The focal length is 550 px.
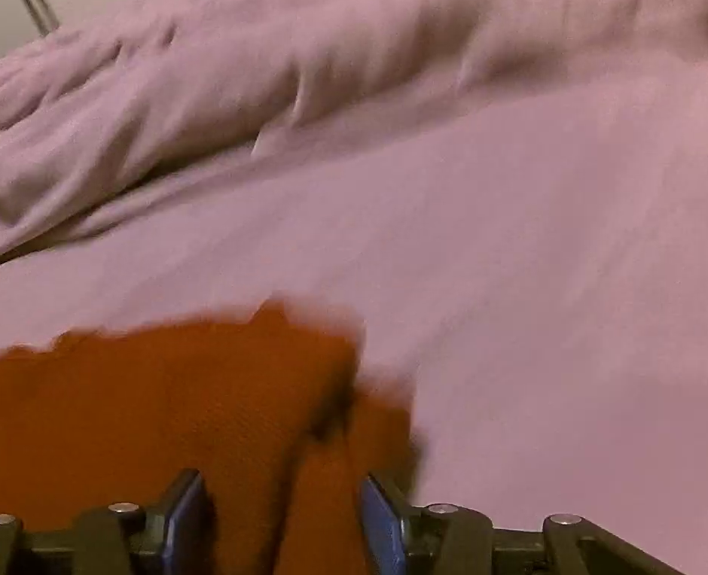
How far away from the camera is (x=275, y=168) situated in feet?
1.474

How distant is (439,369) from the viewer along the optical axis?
0.242 metres

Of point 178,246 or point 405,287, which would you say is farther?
point 178,246

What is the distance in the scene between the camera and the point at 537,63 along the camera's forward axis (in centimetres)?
43.2

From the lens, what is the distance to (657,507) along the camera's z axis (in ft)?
0.533

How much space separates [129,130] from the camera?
0.467 metres

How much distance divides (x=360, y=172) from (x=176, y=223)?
6.02 inches

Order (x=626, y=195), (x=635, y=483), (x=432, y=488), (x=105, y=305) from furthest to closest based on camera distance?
(x=105, y=305), (x=626, y=195), (x=432, y=488), (x=635, y=483)

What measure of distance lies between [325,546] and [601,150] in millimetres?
297

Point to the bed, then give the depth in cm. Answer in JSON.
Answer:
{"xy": [611, 294], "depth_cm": 24.2}

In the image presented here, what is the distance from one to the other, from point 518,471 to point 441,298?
10.5cm

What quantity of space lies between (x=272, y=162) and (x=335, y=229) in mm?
130

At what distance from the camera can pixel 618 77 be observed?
15.78 inches

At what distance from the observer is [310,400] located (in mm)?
167

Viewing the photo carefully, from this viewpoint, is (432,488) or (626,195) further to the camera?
(626,195)

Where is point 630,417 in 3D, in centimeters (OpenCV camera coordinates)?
(10.7, 4.6, 19.4)

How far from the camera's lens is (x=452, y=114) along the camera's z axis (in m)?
0.434

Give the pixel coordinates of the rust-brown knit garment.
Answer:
(152, 415)

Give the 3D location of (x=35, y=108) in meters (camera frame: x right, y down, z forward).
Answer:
(-0.393, -0.241, 0.607)
